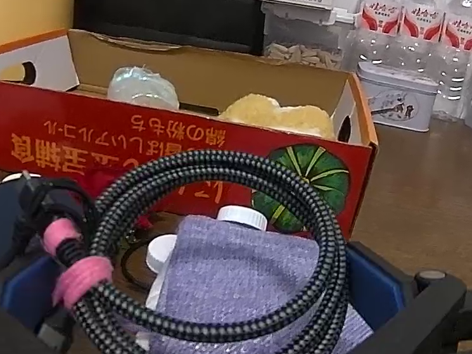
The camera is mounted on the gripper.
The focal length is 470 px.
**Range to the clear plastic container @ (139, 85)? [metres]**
About 0.399 metres

